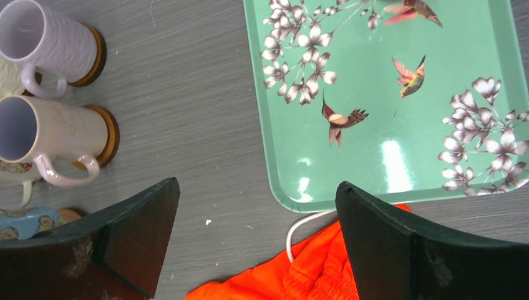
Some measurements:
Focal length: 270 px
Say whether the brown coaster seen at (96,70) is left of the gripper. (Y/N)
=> Y
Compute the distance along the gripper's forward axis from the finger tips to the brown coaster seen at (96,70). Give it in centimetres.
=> 31.1
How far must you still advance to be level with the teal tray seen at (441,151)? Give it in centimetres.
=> 13.0
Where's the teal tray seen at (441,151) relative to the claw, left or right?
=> right
